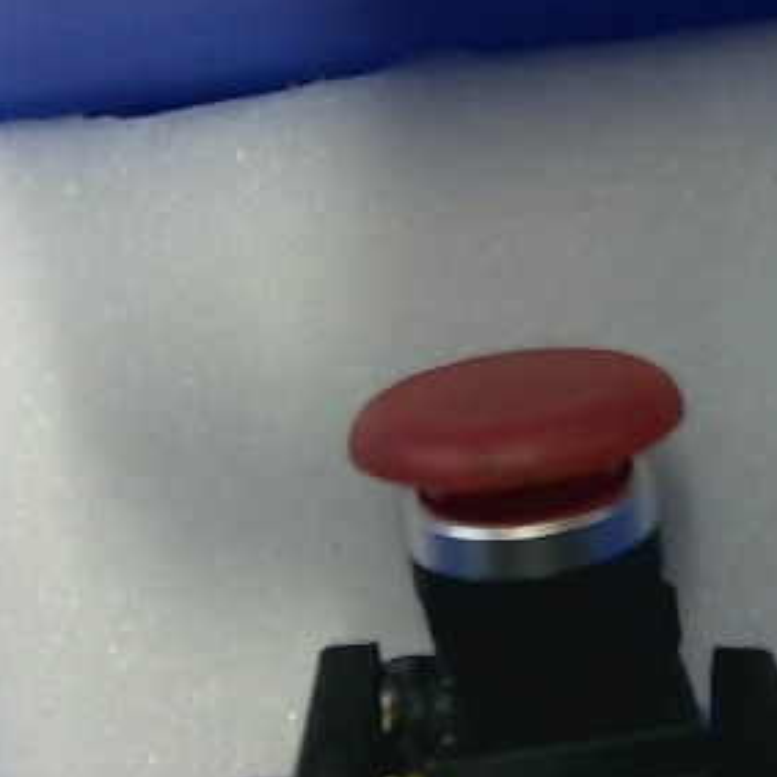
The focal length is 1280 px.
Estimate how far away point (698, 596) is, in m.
0.173
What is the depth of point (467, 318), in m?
0.168
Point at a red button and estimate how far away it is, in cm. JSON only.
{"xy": [472, 433], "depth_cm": 13.7}
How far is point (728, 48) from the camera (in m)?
0.163
